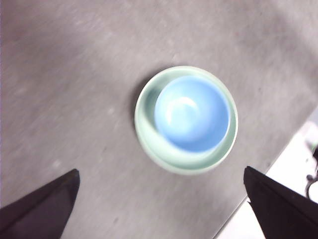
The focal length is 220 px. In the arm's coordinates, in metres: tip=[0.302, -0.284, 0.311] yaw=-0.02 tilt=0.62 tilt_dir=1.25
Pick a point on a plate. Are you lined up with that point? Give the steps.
Plate: pixel (147, 104)
Where the gripper would land if lowered straight down: (129, 174)
Gap right in the picture ~ 0.028 m
Gap up in the picture ~ 0.125 m
Picture right, in the arm's axes = (cos(yaw), sin(yaw)) = (cos(-0.02), sin(-0.02)) = (1.000, -0.020)
Picture up, in the arm's axes = (-sin(yaw), cos(yaw)) = (0.020, 1.000)
Move = gap right * picture right + gap up * picture up = 0.028 * (1.000, -0.020) + 0.125 * (0.020, 1.000) = (0.030, 0.124) m
Target = tip + move = (0.302, -0.284) + (0.030, 0.124) = (0.332, -0.160) m
Distance to move = sqrt(0.030**2 + 0.124**2) = 0.128 m
Lined up (within 0.02 m)? 0.128 >= 0.02, so no
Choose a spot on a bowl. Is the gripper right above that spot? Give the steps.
Bowl: pixel (191, 113)
Where the gripper would land if lowered straight down: (129, 174)
Gap right in the picture ~ 0.117 m
Gap up in the picture ~ 0.114 m
Picture right, in the arm's axes = (cos(yaw), sin(yaw)) = (cos(-0.02), sin(-0.02)) = (1.000, -0.020)
Picture up, in the arm's axes = (-sin(yaw), cos(yaw)) = (0.020, 1.000)
Move = gap right * picture right + gap up * picture up = 0.117 * (1.000, -0.020) + 0.114 * (0.020, 1.000) = (0.119, 0.112) m
Target = tip + move = (0.302, -0.284) + (0.119, 0.112) = (0.421, -0.172) m
Distance to move = sqrt(0.119**2 + 0.112**2) = 0.163 m
Lined up (within 0.02 m)? 0.163 >= 0.02, so no
